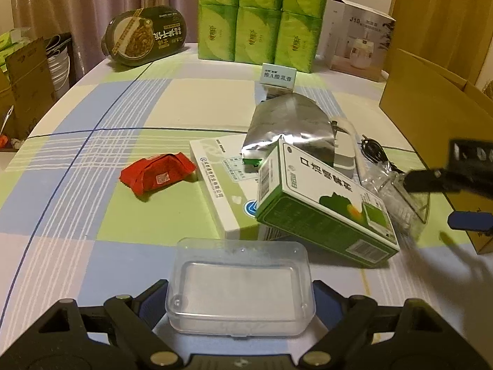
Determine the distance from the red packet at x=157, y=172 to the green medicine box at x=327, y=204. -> roughly 0.149 m
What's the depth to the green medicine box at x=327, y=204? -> roughly 0.153 m
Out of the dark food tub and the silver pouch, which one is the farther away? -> the dark food tub
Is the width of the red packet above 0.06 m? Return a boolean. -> false
